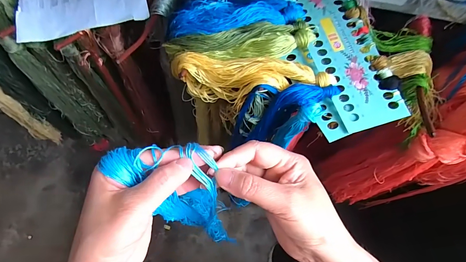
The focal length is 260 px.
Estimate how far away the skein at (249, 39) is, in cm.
35.1
